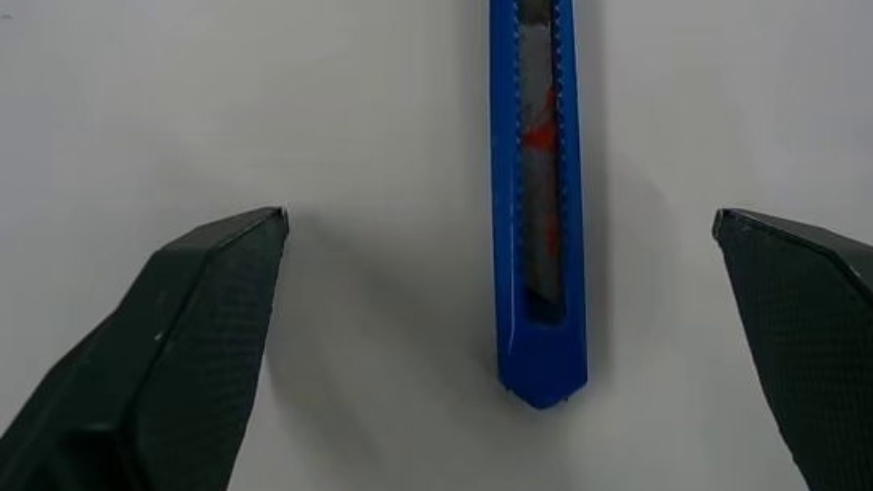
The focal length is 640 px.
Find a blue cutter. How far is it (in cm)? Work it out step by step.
Location: (534, 117)
Endpoints: (492, 98), (577, 96)
Size in pixels = sqrt((577 - 492)**2 + (98 - 96)**2) = 85 px
Physical size ~ 1.5 cm
Depth = focal length * physical size / size in pixels = 640 * 1.5 / 85 = 11.3 cm
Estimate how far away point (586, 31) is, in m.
0.116
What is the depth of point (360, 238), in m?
0.105
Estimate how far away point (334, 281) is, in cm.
10.3
